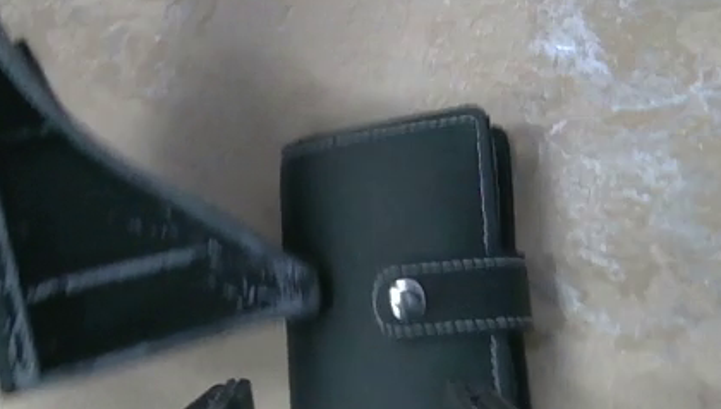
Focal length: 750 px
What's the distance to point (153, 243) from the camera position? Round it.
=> ~20 centimeters
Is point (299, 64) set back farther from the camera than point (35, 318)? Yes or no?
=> yes
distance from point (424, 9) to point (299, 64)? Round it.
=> ~5 centimeters
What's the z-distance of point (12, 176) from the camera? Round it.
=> ~18 centimeters
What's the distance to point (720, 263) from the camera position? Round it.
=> ~20 centimeters
